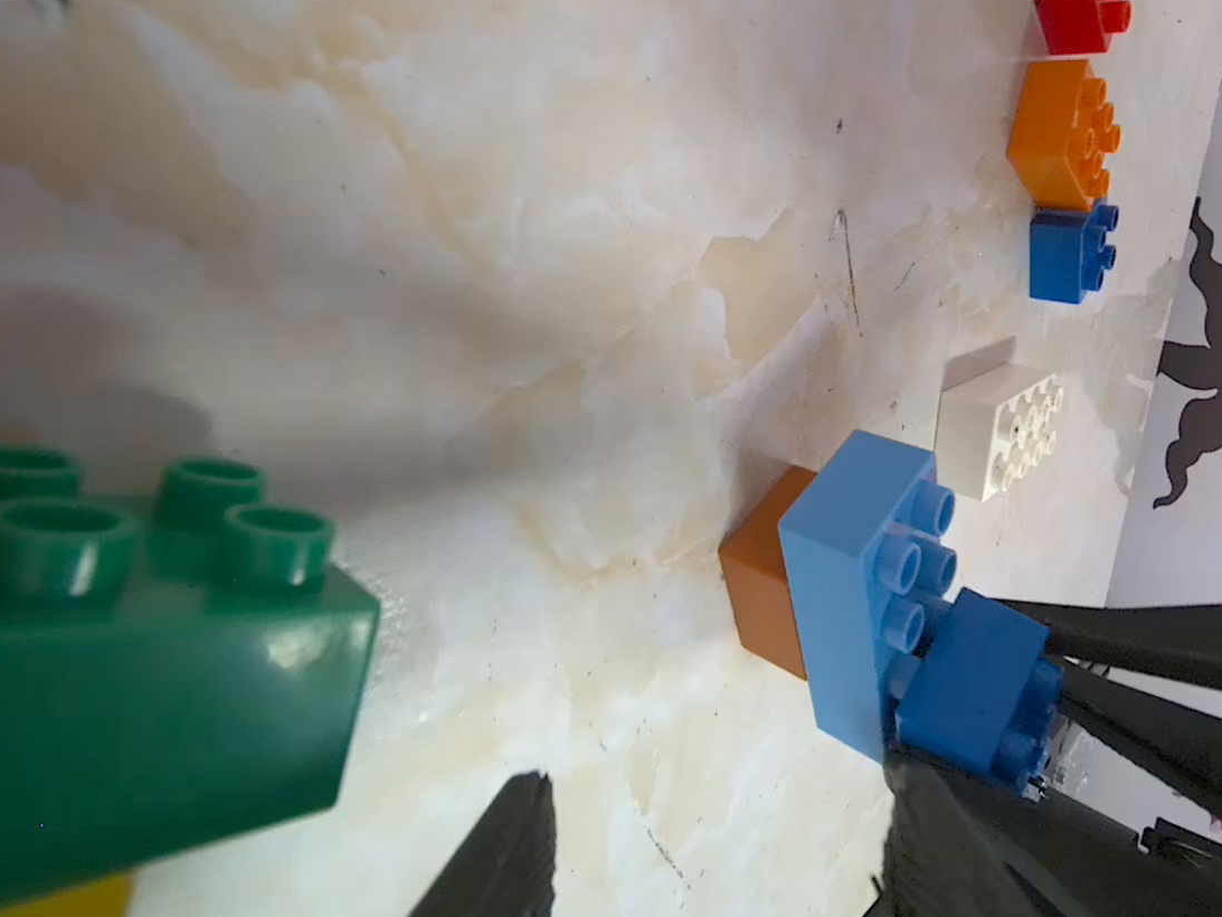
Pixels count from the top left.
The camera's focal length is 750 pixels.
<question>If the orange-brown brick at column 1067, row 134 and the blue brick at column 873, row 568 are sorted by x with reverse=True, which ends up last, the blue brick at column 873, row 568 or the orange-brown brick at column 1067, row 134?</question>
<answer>The blue brick.</answer>
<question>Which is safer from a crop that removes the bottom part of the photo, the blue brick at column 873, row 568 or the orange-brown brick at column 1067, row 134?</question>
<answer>The orange-brown brick.</answer>
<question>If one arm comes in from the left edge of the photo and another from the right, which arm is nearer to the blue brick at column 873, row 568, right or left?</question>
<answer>Right.</answer>
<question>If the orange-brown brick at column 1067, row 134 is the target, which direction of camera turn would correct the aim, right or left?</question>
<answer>Right.</answer>
